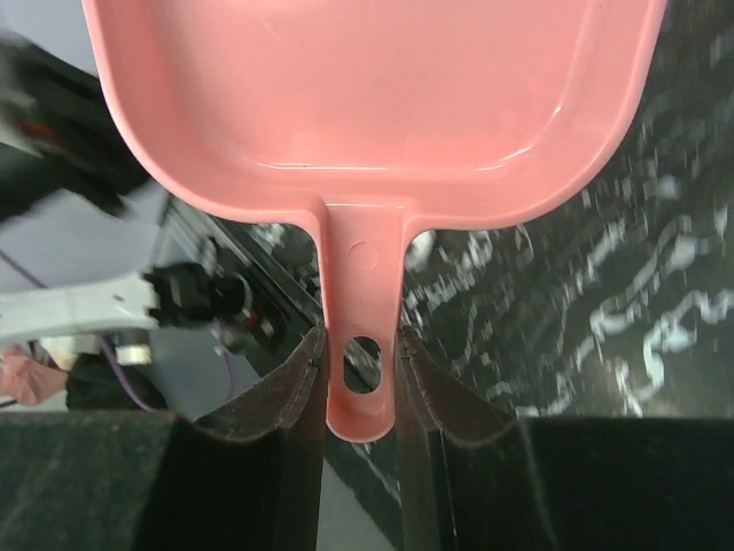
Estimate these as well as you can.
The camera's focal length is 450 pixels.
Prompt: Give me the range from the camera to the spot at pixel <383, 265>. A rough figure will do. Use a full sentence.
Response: The camera sees the spot at pixel <383, 265> at a depth of 14 centimetres.

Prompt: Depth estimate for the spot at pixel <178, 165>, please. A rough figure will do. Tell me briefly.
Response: The depth of the spot at pixel <178, 165> is 13 centimetres.

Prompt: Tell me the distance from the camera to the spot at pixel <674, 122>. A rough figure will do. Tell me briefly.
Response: The depth of the spot at pixel <674, 122> is 32 centimetres.

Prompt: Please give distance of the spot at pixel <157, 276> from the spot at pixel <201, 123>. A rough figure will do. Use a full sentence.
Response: The straight-line distance between the spot at pixel <157, 276> and the spot at pixel <201, 123> is 47 centimetres.

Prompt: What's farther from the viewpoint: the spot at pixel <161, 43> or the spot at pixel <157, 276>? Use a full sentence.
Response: Given the spot at pixel <161, 43> and the spot at pixel <157, 276>, the farther one from the lens is the spot at pixel <157, 276>.

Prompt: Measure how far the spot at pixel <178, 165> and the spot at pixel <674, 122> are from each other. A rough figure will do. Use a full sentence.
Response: Taking depth into account, the spot at pixel <178, 165> and the spot at pixel <674, 122> are 35 centimetres apart.

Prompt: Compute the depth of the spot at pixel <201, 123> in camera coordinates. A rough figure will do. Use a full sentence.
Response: The spot at pixel <201, 123> has a depth from the camera of 14 centimetres.

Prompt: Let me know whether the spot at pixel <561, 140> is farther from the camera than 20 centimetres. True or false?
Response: False

